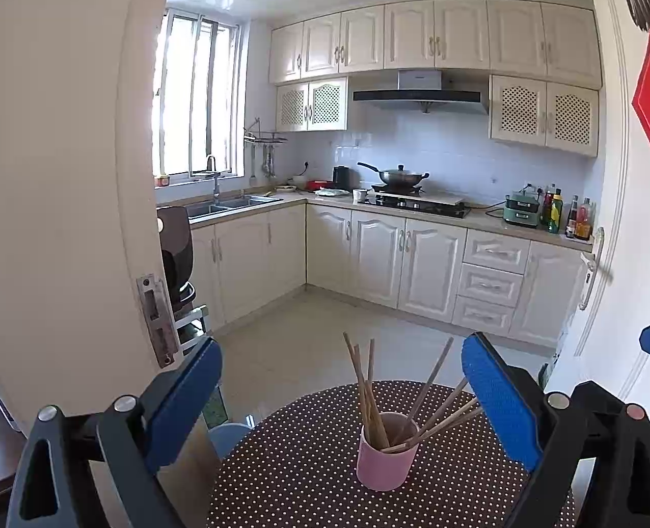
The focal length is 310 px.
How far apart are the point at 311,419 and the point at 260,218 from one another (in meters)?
1.58

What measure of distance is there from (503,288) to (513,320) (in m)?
0.22

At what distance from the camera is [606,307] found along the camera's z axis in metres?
0.53

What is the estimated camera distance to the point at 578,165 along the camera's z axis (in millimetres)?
1488

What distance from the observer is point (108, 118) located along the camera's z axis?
0.24m

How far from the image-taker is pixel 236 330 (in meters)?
1.93

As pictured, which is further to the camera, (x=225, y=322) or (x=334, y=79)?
(x=334, y=79)

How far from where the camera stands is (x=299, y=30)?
2.01 meters

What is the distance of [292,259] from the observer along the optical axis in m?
2.29

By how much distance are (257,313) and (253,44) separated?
84.13 inches

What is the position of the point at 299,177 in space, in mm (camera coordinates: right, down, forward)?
(-240, -793, 2794)

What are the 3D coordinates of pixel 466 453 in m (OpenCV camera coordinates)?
(0.225, 0.314, 0.407)

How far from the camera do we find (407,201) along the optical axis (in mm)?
1991

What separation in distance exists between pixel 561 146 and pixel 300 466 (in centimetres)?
202.0

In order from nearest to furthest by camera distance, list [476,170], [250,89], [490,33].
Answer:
[490,33], [476,170], [250,89]

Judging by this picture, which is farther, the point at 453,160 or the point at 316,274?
the point at 316,274

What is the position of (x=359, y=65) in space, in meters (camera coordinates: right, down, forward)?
(0.224, -1.372, 1.855)

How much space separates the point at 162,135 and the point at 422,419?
2.16 meters

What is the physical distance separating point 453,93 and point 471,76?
0.917 feet

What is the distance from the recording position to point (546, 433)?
0.06 meters

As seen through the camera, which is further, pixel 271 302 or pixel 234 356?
pixel 271 302

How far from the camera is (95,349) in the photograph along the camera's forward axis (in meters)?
0.28

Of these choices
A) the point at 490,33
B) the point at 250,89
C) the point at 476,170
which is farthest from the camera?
the point at 250,89
